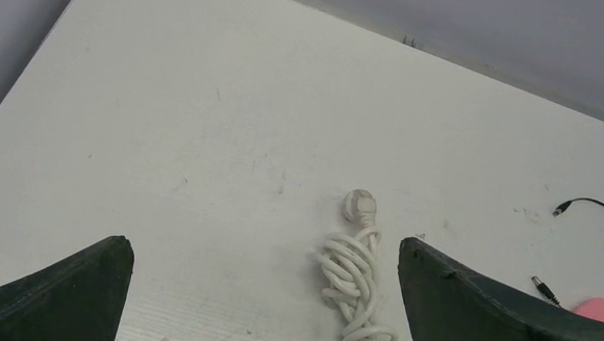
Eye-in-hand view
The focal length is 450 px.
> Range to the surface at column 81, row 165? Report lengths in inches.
around 16.5in
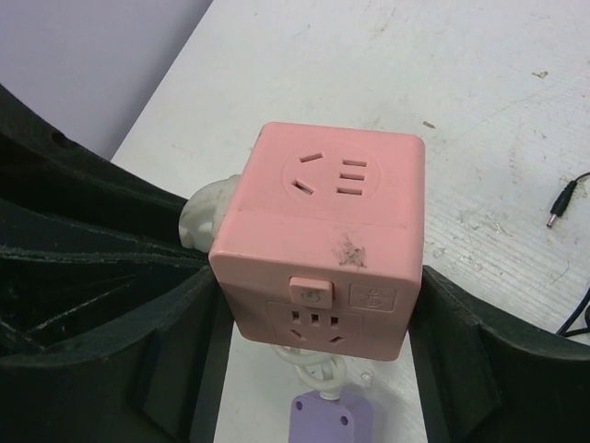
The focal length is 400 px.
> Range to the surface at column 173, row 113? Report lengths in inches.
around 21.1in
